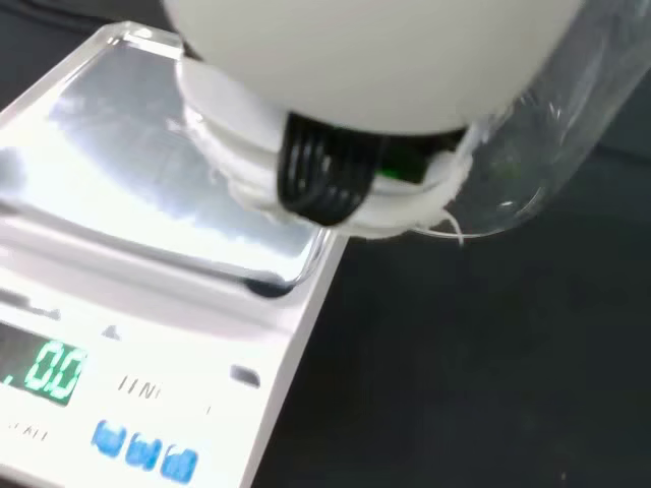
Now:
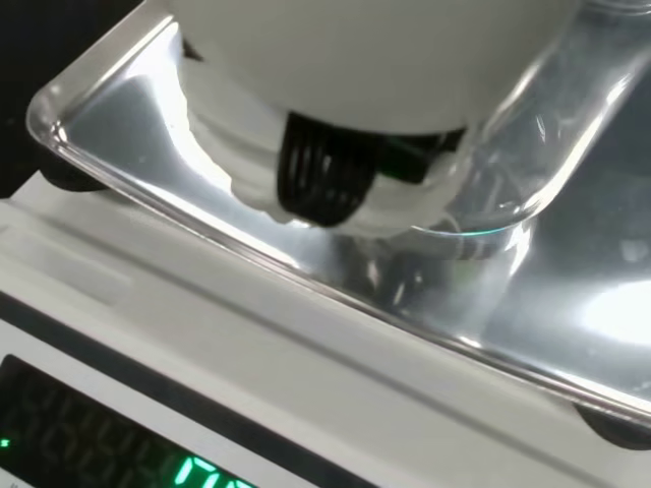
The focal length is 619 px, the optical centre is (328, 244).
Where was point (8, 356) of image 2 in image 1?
out of view
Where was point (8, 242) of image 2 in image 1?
out of view
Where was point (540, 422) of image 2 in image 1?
[225, 293]
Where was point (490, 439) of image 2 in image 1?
[197, 303]
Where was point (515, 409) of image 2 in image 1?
[212, 289]
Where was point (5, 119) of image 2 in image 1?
out of view
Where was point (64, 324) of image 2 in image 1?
out of view
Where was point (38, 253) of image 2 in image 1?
out of view
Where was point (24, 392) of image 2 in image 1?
out of view
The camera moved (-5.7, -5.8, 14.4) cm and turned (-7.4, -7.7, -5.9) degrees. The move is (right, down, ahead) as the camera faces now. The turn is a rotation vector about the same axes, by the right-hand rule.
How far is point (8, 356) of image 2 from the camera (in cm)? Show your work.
Same point in image 1: out of view, so can't triangulate
Depth by eye ≈ 14.5 cm
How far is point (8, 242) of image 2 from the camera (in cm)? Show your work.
Same point in image 1: out of view, so can't triangulate
Depth by eye ≈ 16.0 cm
